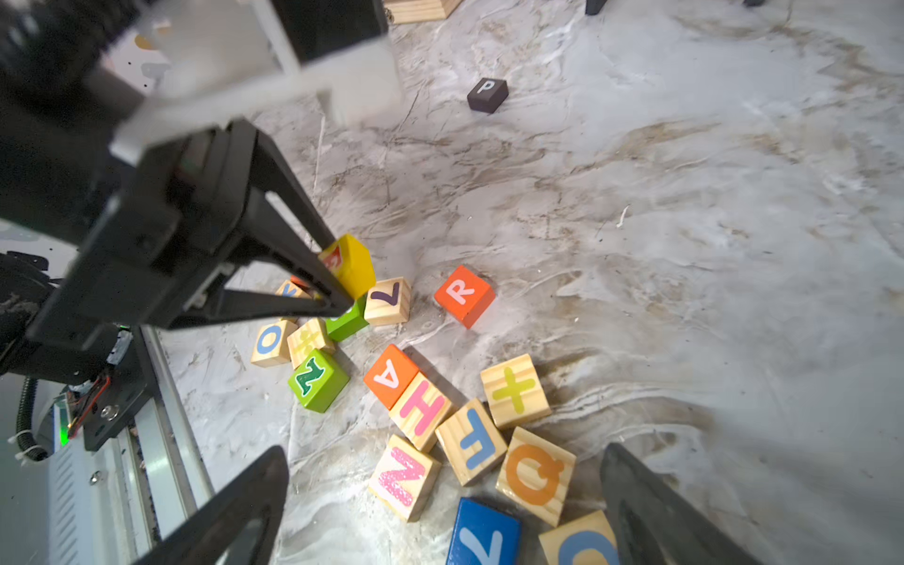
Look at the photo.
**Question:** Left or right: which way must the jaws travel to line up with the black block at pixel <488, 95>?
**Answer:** right

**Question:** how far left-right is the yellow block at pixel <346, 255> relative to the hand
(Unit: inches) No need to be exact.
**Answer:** 2 left

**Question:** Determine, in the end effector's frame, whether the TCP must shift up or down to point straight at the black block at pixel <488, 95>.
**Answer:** up

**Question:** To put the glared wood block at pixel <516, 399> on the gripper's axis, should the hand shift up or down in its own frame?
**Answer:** down

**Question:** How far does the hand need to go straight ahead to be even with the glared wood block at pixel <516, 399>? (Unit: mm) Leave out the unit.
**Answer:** 62

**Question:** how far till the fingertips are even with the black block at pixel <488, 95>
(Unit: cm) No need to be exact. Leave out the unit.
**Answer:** 29

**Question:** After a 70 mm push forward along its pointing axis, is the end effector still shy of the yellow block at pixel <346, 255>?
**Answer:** yes

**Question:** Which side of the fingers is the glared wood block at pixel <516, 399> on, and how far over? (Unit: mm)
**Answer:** 37 right

